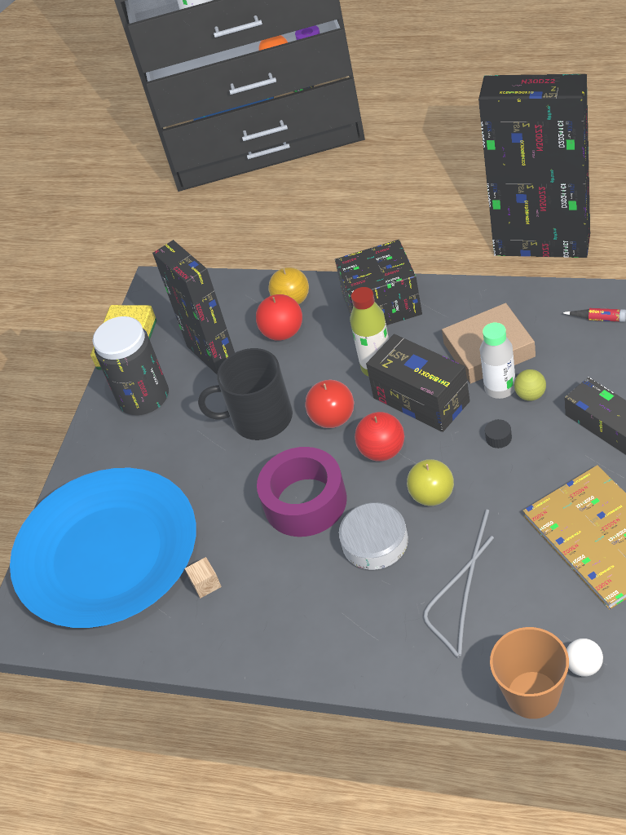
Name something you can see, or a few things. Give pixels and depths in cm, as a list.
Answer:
- mug (255, 408): 174.9 cm
- ball (530, 385): 172.8 cm

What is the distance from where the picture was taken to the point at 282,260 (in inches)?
133.42

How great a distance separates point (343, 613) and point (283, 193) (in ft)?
7.06

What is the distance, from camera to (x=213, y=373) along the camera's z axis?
1.90m

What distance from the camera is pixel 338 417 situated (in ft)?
5.75

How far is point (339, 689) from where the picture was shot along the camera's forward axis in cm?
152.9

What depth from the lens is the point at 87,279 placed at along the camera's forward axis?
11.418 feet

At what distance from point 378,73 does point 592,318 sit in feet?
7.26

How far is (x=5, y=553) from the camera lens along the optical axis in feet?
9.59

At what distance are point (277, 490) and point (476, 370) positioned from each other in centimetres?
32.3

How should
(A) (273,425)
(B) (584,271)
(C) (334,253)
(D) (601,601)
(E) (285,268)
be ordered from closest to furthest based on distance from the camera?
(D) (601,601), (A) (273,425), (E) (285,268), (B) (584,271), (C) (334,253)

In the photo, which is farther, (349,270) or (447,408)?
(349,270)

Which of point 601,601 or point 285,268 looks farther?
point 285,268

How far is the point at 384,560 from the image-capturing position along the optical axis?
161.1 cm

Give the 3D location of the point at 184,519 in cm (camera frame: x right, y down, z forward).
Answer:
(-17.0, 13.4, 171.1)

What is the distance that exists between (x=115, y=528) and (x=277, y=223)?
188.0cm

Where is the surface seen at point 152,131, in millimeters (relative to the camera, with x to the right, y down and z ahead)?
(-481, -854, 3860)

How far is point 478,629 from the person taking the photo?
154.7 centimetres
